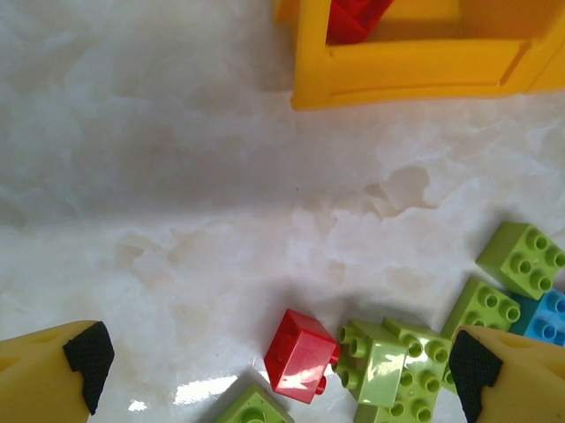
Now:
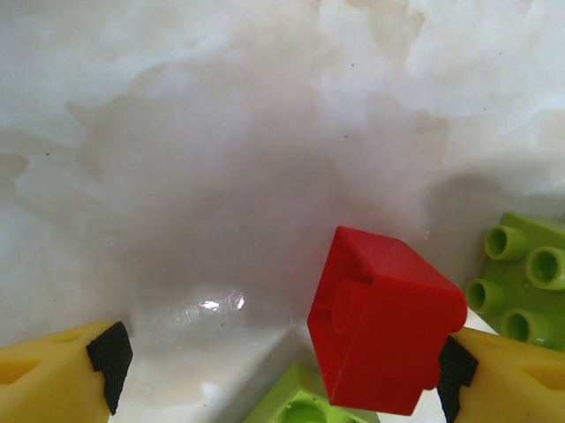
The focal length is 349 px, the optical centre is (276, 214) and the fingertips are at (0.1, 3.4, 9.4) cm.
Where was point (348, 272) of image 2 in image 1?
[289, 331]
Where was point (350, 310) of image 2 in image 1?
[288, 346]
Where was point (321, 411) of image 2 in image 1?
[263, 415]
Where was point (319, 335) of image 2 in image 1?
[270, 364]
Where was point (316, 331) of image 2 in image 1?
[268, 362]
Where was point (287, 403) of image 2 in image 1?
[246, 403]
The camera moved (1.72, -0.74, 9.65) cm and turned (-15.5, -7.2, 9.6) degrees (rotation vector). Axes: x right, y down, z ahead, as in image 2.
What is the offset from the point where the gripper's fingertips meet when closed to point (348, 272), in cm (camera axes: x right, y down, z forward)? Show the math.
In image 1: (289, 331)
Lens distortion: small
With the camera's turn undone = (289, 331) rotated by (15.5, 7.2, -9.6) degrees = (343, 227)
Disparity in y = 227 - 272 = -45 px
Pixels from centre = 227 - 214 = 13 px
Depth = (focal length * move down - pixels from centre * move ahead) / disparity = (349 * (-0.74) - 13 * 9.65) / (-45) = (-258.26 - 125.45) / (-45) = -383.71 / (-45) = 8.5 cm
Right of the camera = (x - centre x) * depth / focal length = (348 - 276) * 8.5 / 349 = 1.8 cm
Down from the camera = (y - centre y) * depth / focal length = (272 - 214) * 8.5 / 349 = 1.4 cm
From the fingertips = (right, down, depth) - fingertips = (1.8, 1.4, 8.5) - (0.1, 3.4, 9.4) = (1.7, -2.0, -0.9) cm
Between the fingers? no
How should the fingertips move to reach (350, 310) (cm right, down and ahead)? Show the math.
In image 1: (288, 346)
Lens distortion: small
With the camera's turn undone = (288, 346) rotated by (15.5, 7.2, -9.6) degrees = (344, 240)
Disparity in y = 240 - 310 = -70 px
Pixels from centre = 240 - 214 = 26 px
Depth = (focal length * move down - pixels from centre * move ahead) / disparity = (349 * (-0.74) - 26 * 9.65) / (-70) = (-258.26 - 250.9) / (-70) = -509.16 / (-70) = 7.3 cm
Right of the camera = (x - centre x) * depth / focal length = (350 - 276) * 7.3 / 349 = 1.5 cm
Down from the camera = (y - centre y) * depth / focal length = (310 - 214) * 7.3 / 349 = 2.0 cm
From the fingertips = (right, down, depth) - fingertips = (1.5, 2.0, 7.3) - (0.1, 3.4, 9.4) = (1.4, -1.4, -2.1) cm
Between the fingers? no
